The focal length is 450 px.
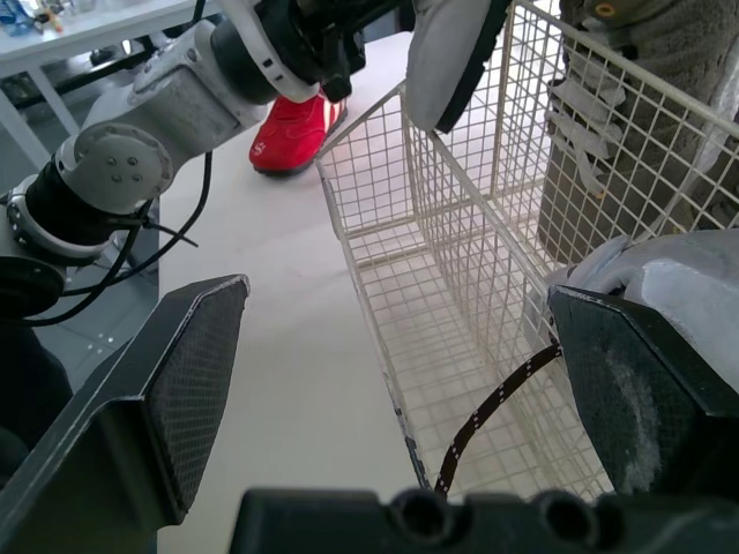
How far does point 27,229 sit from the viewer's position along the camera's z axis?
27.6cm

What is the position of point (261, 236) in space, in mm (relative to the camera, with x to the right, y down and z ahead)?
(-102, -35, 435)

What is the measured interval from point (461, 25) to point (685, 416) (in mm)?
174

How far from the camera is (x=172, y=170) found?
264 mm

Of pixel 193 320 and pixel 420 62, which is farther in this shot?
pixel 420 62

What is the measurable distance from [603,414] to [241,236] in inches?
15.77

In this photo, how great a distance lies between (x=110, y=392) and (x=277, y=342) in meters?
0.295

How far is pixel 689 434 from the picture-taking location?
0.060m

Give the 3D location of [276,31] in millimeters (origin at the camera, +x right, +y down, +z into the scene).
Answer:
(-43, -114, 213)

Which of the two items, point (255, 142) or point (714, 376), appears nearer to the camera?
point (714, 376)

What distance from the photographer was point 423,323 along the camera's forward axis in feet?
1.122

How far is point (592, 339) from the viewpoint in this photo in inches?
3.29

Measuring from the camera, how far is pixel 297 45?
8.47 inches

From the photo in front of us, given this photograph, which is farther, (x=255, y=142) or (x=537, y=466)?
(x=255, y=142)

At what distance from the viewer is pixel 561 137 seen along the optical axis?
26.2cm

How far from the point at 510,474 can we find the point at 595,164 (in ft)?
0.595

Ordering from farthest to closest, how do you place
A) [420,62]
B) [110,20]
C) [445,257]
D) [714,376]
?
1. [110,20]
2. [445,257]
3. [420,62]
4. [714,376]

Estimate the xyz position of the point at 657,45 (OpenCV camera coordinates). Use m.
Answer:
(0.120, -0.093, 0.183)

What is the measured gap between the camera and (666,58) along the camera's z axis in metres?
0.187

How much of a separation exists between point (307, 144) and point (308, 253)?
13.6cm

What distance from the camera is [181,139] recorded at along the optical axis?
252mm

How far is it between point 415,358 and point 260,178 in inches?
11.27

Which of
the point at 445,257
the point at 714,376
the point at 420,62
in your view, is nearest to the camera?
the point at 714,376
